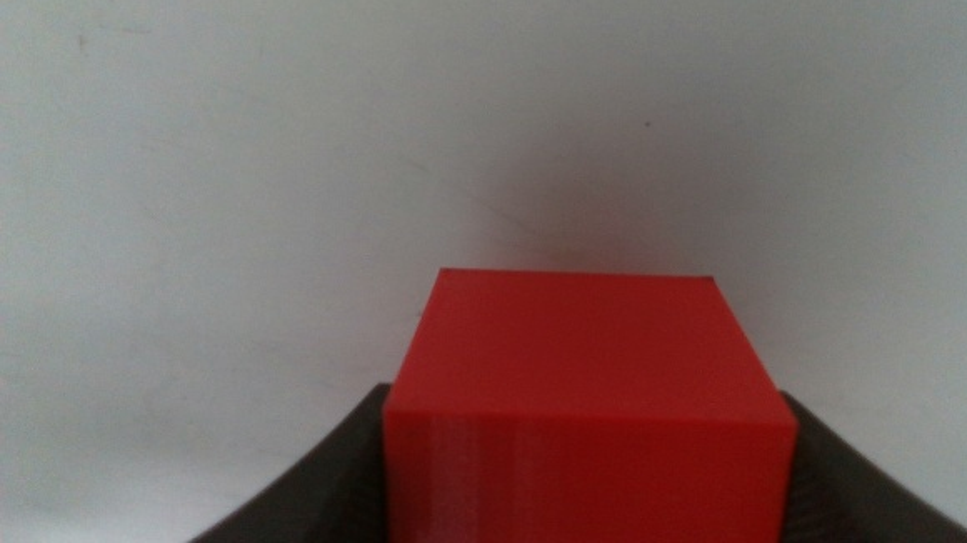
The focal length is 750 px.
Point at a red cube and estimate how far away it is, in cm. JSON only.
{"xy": [591, 425], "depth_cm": 9.0}
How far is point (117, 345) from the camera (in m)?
0.160
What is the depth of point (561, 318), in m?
0.115
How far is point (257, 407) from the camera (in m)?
0.163
